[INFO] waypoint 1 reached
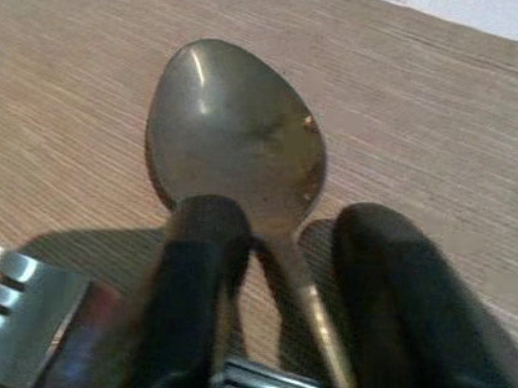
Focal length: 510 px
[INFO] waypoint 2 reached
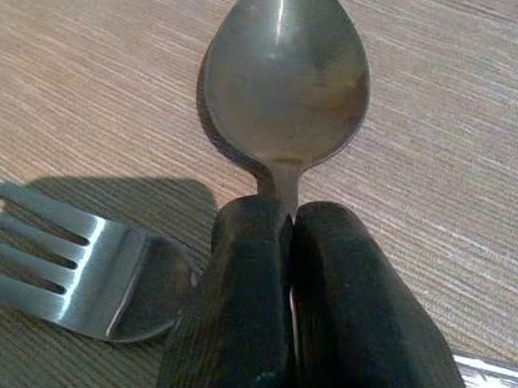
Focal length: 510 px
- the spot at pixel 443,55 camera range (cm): 13.9
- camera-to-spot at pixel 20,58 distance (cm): 15.2
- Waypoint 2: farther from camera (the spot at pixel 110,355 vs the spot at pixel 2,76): spot at pixel 2,76
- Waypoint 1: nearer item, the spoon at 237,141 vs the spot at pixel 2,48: spoon at 237,141
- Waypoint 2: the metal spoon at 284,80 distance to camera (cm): 13.7
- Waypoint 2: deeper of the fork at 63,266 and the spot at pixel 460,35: spot at pixel 460,35
